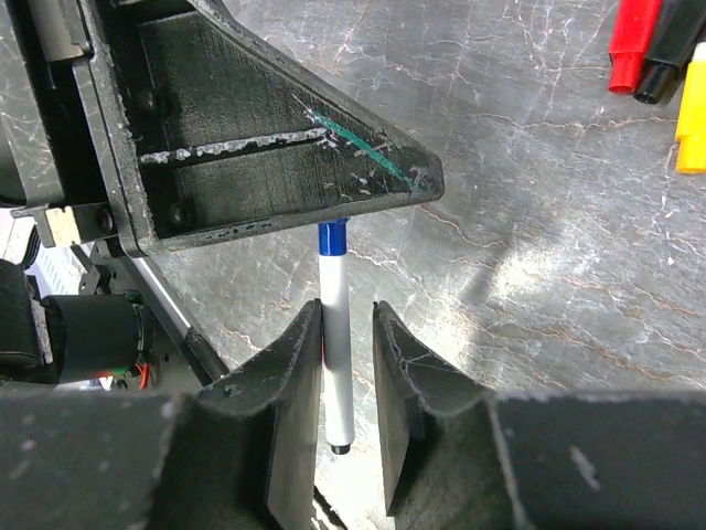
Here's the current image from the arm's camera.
Is the gripper going to be short of the red cap located at column 635, row 21 even after moving 100 mm in the direction it points?
1. No
2. Yes
=> 1.
Tell me how far the end effector's fingertips are from the yellow-capped pen located at column 692, row 115.
1. 131 mm
2. 35 mm
3. 68 mm
=> 1.
What forward advance puts the fingertips level with the blue cap located at column 332, row 232 in millimetres?
=> 12 mm
